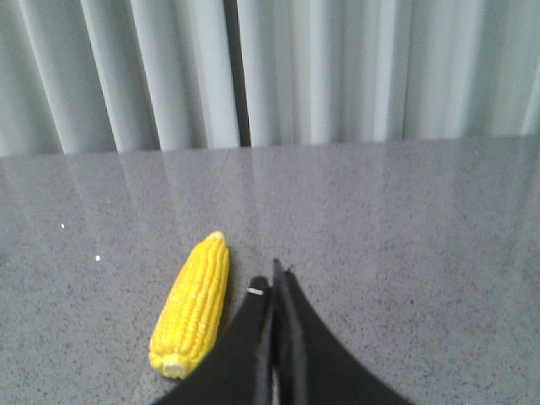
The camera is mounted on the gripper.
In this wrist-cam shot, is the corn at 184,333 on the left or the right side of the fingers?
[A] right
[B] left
B

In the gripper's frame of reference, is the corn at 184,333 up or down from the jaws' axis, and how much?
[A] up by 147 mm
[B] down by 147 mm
B

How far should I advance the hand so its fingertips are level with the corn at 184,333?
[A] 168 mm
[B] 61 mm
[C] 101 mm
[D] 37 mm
A

